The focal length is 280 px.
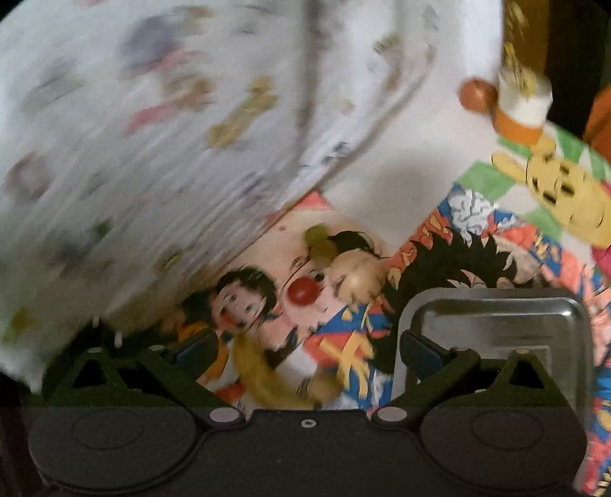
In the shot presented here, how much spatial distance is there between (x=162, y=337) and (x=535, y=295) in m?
0.402

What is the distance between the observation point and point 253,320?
0.291m

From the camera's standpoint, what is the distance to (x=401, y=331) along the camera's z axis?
23.7 centimetres

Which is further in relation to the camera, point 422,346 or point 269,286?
point 269,286

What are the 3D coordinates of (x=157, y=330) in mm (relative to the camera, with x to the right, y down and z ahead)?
(-181, 80, 303)

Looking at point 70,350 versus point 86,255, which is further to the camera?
point 70,350

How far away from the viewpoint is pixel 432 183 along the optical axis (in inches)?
12.60

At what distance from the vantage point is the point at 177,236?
0.767 feet

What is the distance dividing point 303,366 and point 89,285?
0.211 meters

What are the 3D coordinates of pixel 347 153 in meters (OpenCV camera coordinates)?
(0.043, -0.123, 0.300)

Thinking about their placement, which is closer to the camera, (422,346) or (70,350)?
(422,346)

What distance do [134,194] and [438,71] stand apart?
1.430 feet

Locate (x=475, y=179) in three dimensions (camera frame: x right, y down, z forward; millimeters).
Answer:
(210, -105, 304)

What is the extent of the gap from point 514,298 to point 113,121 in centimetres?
35.2

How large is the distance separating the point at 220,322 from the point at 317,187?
195mm

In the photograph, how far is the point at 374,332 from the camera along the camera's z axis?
0.253 m

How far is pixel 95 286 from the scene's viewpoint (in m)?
0.206

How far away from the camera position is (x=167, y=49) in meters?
0.129

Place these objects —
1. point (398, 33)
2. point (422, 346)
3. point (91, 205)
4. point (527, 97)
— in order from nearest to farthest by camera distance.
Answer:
point (422, 346), point (91, 205), point (398, 33), point (527, 97)

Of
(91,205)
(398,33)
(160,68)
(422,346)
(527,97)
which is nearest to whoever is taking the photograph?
(422,346)

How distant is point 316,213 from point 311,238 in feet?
0.147

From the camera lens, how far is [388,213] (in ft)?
1.031

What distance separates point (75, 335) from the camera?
218 mm
